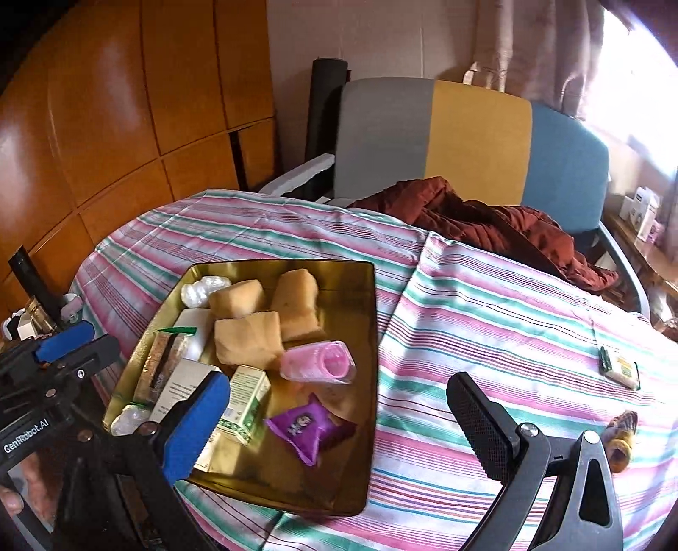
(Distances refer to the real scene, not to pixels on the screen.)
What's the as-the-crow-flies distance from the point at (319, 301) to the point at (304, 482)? 22.7cm
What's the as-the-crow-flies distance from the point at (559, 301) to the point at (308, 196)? 104.2cm
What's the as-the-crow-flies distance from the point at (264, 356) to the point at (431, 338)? 19.5cm
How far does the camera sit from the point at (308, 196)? 111.0cm
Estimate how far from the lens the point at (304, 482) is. 19.2cm
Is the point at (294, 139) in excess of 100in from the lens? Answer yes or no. no
